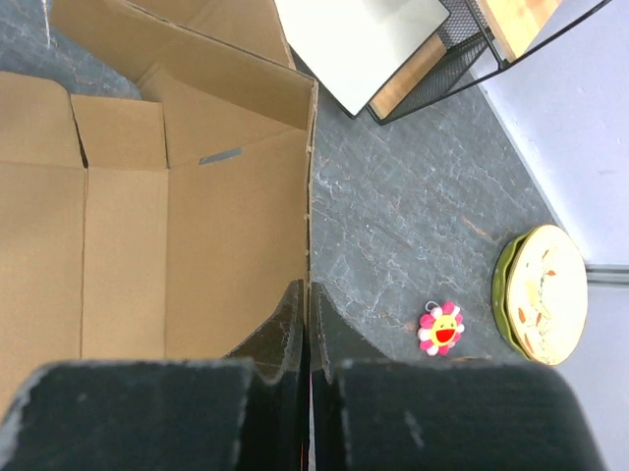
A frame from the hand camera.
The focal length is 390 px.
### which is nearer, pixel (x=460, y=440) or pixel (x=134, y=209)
pixel (x=460, y=440)

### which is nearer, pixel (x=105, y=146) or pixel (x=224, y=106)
pixel (x=224, y=106)

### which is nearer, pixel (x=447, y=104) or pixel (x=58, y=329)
pixel (x=58, y=329)

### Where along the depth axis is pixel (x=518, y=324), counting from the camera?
around 20.7 in

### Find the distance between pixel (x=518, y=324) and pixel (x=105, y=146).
around 21.0 in

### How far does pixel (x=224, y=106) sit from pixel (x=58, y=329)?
around 8.0 in

